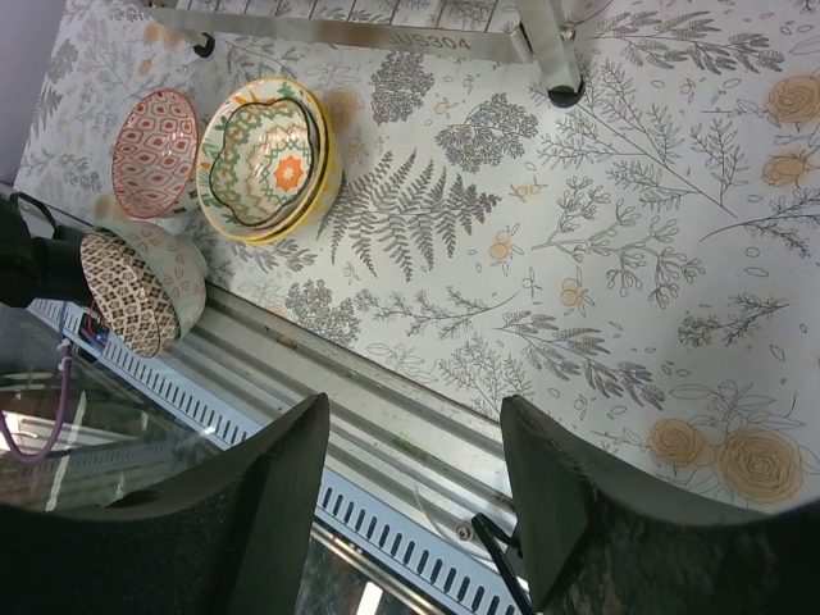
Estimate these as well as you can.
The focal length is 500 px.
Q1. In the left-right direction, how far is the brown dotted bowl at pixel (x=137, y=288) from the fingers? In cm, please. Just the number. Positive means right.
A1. -22.0

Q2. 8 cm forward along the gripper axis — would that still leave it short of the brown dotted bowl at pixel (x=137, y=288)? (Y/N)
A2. Y

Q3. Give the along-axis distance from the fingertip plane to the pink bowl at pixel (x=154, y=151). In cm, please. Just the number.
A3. 33.6

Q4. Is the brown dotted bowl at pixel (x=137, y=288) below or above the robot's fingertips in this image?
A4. above

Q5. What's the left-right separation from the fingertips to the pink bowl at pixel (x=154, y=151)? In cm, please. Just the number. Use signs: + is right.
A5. -24.6

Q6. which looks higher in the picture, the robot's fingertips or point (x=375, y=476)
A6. the robot's fingertips

